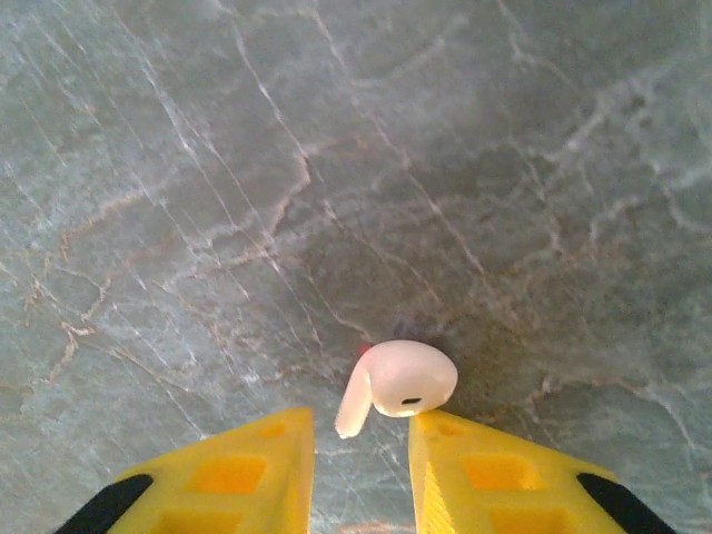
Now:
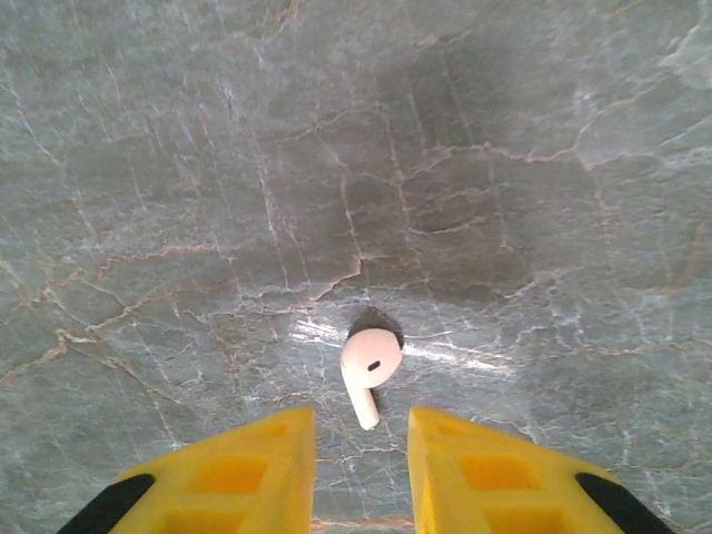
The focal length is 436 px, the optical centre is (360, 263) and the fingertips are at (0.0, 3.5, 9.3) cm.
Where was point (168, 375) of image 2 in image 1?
[166, 360]
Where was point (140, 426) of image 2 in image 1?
[168, 419]
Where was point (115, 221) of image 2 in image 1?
[48, 189]
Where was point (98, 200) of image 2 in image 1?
[26, 168]
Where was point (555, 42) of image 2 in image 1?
out of view
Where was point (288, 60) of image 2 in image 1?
out of view
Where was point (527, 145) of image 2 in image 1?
out of view
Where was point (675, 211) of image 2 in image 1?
out of view
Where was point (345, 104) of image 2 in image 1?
out of view
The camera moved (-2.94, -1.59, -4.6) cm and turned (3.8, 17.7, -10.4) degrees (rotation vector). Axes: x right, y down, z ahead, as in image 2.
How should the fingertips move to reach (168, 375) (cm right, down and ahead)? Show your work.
In image 1: (166, 360)
Lens distortion: small
Corrected for the turn = (166, 360) rotated by (-3.8, -17.7, 10.4) degrees = (-56, 357)
Parallax in x = -56 - 168 = -224 px
Pixels from centre = -56 - 360 = -416 px
Depth = (focal length × move right - pixels from centre × move ahead) / parallax = (436 × (-2.94) - (-416) × (-4.6)) / (-224) = (-1281.84 - 1913.6) / (-224) = -3195.44 / (-224) = 14.3 cm
Right of the camera = (x - centre x) × depth / focal length = (168 - 360) × 14.3 / 436 = -6.3 cm
Down from the camera = (y - centre y) × depth / focal length = (375 - 263) × 14.3 / 436 = 3.7 cm
From the fingertips = (right, down, depth) - fingertips = (-6.3, 3.7, 14.3) - (0.0, 3.5, 9.3) = (-6.3, 0.2, 5.0) cm
Between the fingers? no
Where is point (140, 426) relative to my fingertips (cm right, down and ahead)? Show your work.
In image 1: (168, 419)
Lens distortion: small
Corrected for the turn = (168, 419) rotated by (-3.8, -17.7, 10.4) degrees = (-72, 432)
Parallax in x = -72 - 140 = -212 px
Pixels from centre = -72 - 360 = -432 px
Depth = (focal length × move right - pixels from centre × move ahead) / parallax = (436 × (-2.94) - (-432) × (-4.6)) / (-212) = (-1281.84 - 1987.2) / (-212) = -3269.04 / (-212) = 15.4 cm
Right of the camera = (x - centre x) × depth / focal length = (140 - 360) × 15.4 / 436 = -7.8 cm
Down from the camera = (y - centre y) × depth / focal length = (426 - 263) × 15.4 / 436 = 5.8 cm
From the fingertips = (right, down, depth) - fingertips = (-7.8, 5.8, 15.4) - (0.0, 3.5, 9.3) = (-7.8, 2.3, 6.1) cm
Between the fingers? no
